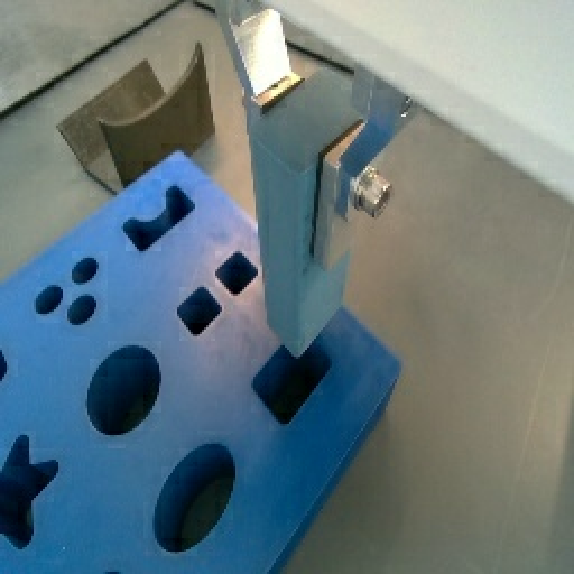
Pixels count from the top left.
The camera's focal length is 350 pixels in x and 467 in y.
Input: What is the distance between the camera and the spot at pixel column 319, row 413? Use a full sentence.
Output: The camera sees the spot at pixel column 319, row 413 at a depth of 19.5 cm.
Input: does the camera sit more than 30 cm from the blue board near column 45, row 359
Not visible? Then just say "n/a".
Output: No.
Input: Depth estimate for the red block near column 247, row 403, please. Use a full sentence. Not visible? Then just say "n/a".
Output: n/a
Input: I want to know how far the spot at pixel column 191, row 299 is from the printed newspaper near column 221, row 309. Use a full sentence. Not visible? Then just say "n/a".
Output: n/a
